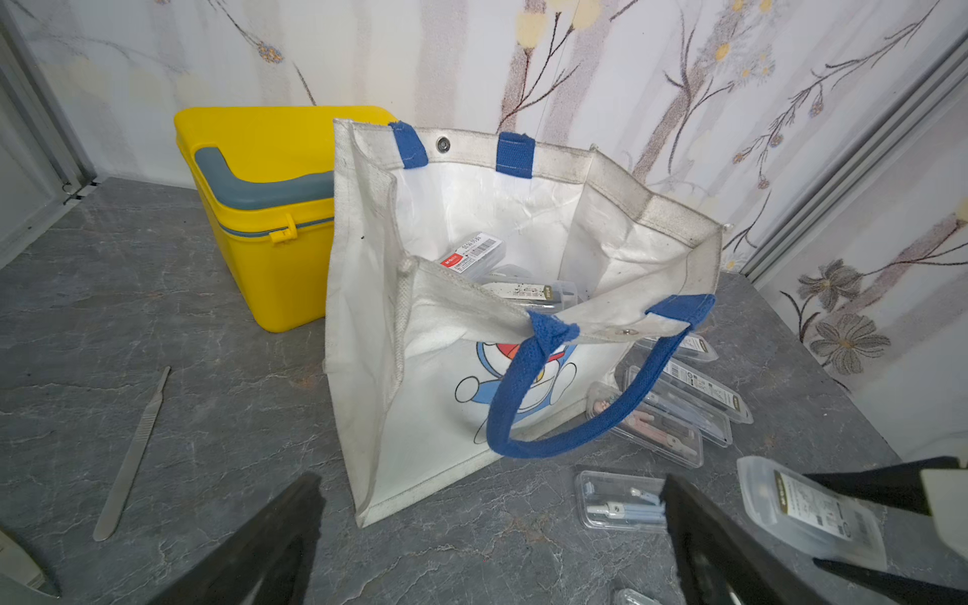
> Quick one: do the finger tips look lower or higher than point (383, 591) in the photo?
Higher
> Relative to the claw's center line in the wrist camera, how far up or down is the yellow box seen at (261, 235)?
Up 11 mm
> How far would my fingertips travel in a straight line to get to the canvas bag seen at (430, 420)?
About 171 mm
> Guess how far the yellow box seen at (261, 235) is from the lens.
About 261 mm
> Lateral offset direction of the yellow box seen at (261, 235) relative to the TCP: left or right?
Left
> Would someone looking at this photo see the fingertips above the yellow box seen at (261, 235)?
No
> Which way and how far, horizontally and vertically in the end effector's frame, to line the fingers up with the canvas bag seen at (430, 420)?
Left 47 mm / down 104 mm
